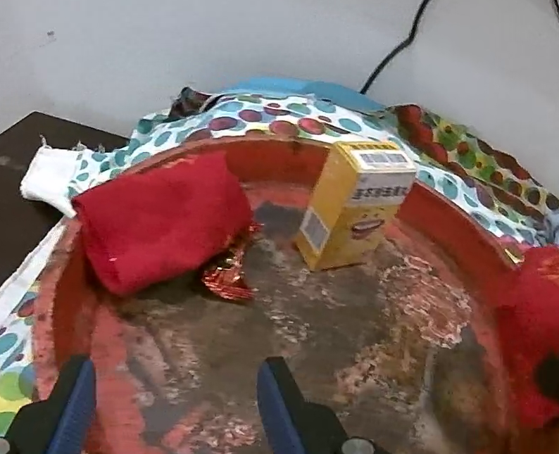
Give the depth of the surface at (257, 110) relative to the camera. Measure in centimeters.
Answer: 40.1 cm
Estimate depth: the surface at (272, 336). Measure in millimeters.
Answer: 241 mm
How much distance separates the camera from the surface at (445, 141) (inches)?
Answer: 18.6 in
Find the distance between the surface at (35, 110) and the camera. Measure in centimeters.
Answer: 62.0 cm
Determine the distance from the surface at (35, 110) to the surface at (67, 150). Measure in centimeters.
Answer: 16.2 cm
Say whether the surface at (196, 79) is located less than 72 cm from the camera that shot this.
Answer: yep
